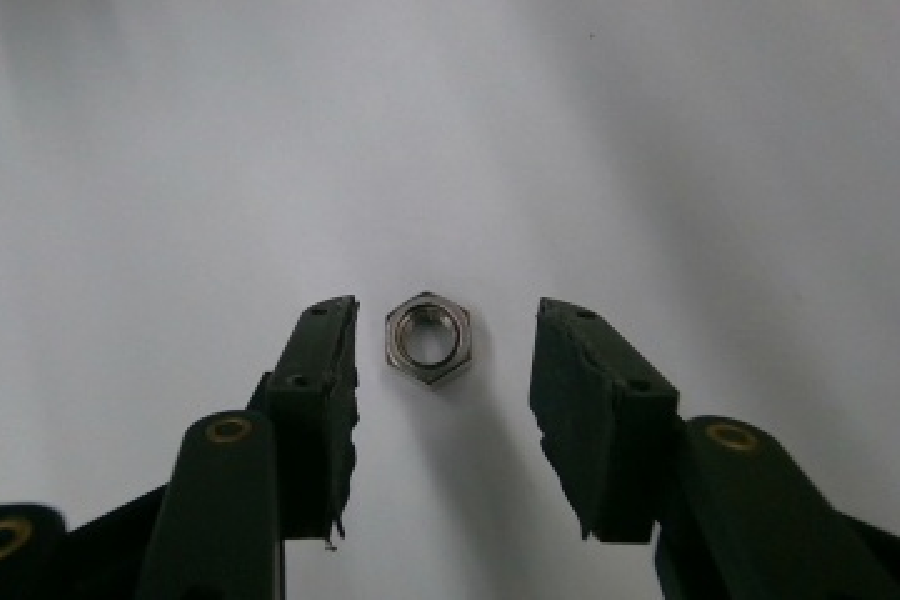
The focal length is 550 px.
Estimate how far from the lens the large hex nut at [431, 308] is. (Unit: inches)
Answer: Approx. 5.2 in.
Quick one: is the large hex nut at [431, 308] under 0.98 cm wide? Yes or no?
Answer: No.
